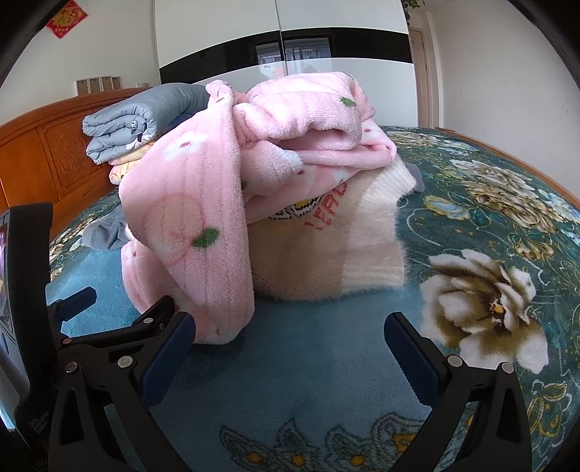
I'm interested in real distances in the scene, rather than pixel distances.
The distance of the point at <354, 266> from the point at <336, 359> is about 8 centimeters.
The real-world distance between the point at <426, 310> and the point at <363, 425> is approximately 10 centimeters.
The camera sees the point at <354, 266> at a depth of 17 centimeters.
The distance from the camera to the point at <289, 304> is 17 centimeters.
When the point at <363, 425> and the point at <104, 271> are compared by camera distance, the farther is the point at <104, 271>.
Measured from the camera, the point at <336, 359> is 13 centimeters away.
Taking depth into account, the point at <289, 304> and the point at <104, 271> are 33 centimeters apart.
